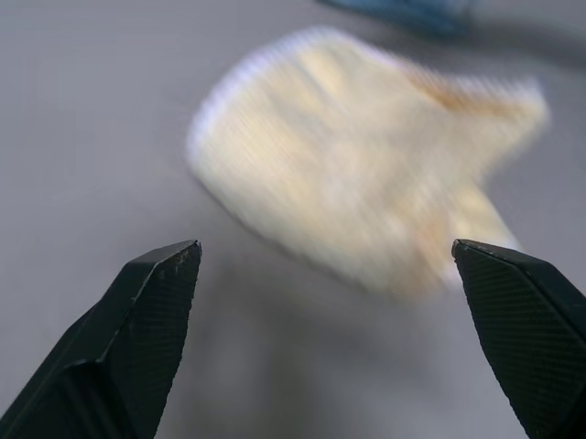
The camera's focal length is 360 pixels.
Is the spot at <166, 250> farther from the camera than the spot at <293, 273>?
Nope
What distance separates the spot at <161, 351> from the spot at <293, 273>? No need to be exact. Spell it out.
Nine centimetres
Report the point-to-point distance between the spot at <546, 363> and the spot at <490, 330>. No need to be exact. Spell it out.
Two centimetres
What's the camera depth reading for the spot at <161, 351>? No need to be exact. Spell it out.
Seven centimetres
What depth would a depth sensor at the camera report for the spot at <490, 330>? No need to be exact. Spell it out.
Nine centimetres
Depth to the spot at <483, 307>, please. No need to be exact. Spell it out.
Nine centimetres
